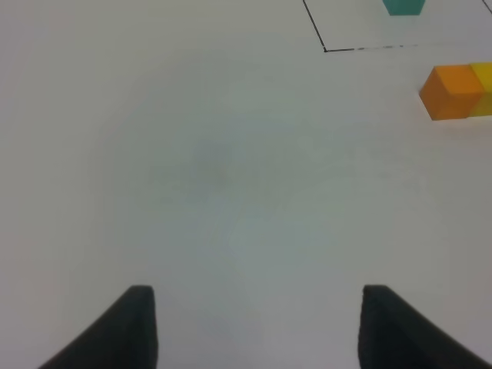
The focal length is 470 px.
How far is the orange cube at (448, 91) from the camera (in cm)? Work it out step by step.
Physical span ≈ 6.4 cm
Edges: (420, 93), (484, 90)
Apparent span = √((484 - 420)² + (93 - 90)²) = 64 px
Depth = focal length × physical span / apparent span = 470 × 6.4 / 64 = 47.0 cm
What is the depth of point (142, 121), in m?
0.46
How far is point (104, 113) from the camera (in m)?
0.46
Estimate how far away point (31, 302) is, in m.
0.35
